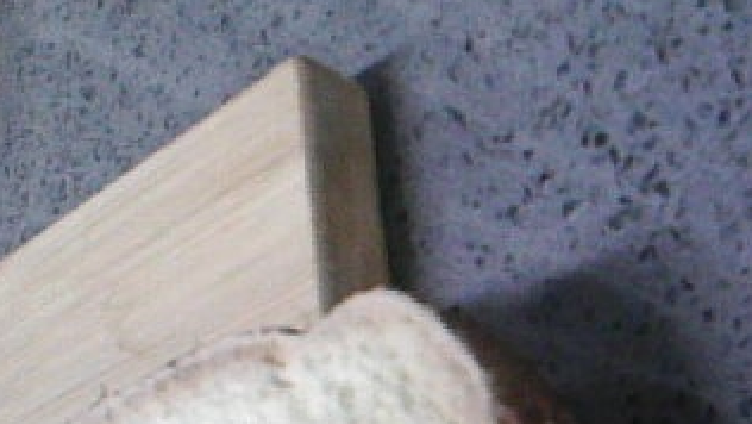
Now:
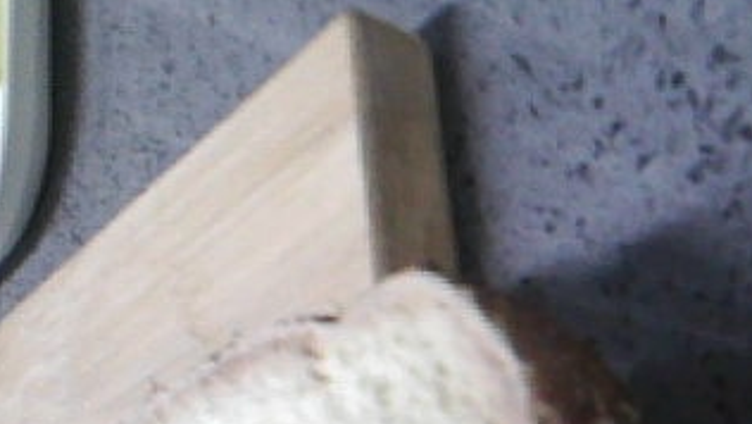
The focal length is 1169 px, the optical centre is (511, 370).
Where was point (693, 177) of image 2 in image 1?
[613, 224]
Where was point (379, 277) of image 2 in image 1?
[332, 297]
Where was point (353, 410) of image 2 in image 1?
[316, 412]
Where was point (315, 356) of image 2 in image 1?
[278, 363]
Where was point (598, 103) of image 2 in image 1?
[527, 155]
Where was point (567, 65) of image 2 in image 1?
[499, 120]
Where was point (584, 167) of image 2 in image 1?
[513, 210]
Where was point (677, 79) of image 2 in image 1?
[600, 139]
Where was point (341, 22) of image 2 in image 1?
[288, 64]
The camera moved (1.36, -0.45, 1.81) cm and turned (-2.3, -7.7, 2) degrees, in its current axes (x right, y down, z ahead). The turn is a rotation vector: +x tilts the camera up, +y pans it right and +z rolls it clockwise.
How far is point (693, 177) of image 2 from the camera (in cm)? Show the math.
In image 1: (613, 224)
Lens distortion: small
With the camera's turn undone = (613, 224) rotated by (2.3, 7.7, -2) degrees = (769, 166)
Parallax in x = 769 − 693 = 76 px
Pixels from centre = 769 − 511 = 258 px
Depth = (focal length × move right − pixels from centre × move ahead) / parallax = (1169 × 1.36 − 258 × 1.81) / 76 = (1589.84 − 466.98) / 76 = 1122.86 / 76 = 14.8 cm
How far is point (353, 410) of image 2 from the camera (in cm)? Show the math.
In image 1: (316, 412)
Lens distortion: small
With the camera's turn undone = (316, 412) rotated by (2.3, 7.7, -2) degrees = (476, 369)
Parallax in x = 476 − 353 = 123 px
Pixels from centre = 476 − 511 = -35 px
Depth = (focal length × move right − pixels from centre × move ahead) / parallax = (1169 × 1.36 − (-35) × 1.81) / 123 = (1589.84 − (-63.35)) / 123 = 1653.19 / 123 = 13.4 cm
